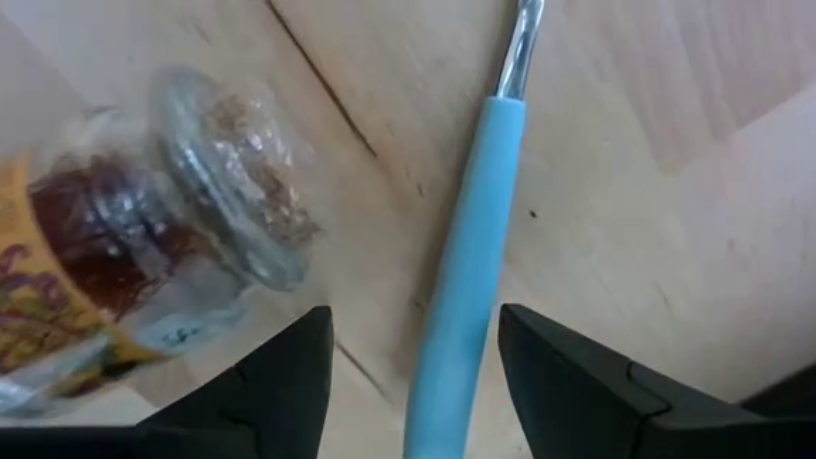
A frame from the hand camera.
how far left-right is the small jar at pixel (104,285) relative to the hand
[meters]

0.051m left

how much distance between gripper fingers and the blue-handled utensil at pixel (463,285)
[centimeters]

1.5cm

